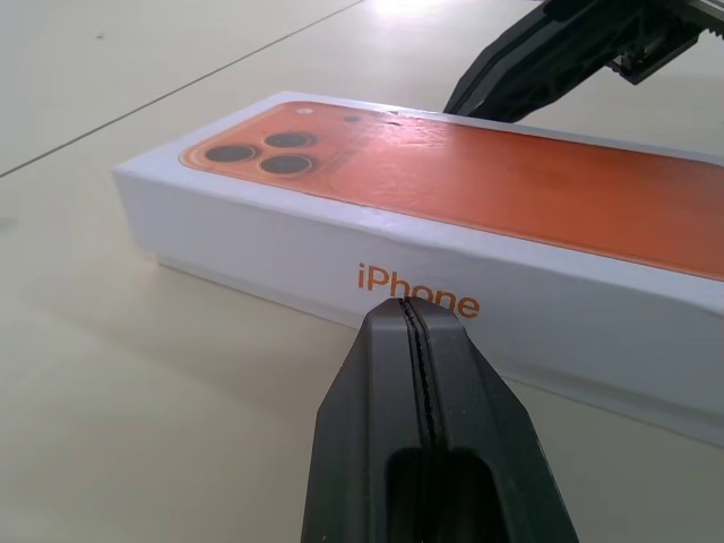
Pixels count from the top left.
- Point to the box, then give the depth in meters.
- column 453, row 255, 0.093 m
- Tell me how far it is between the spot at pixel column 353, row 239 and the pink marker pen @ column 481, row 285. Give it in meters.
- Not in the image.
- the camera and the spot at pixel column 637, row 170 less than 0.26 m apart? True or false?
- True.
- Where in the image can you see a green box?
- No green box in this image.
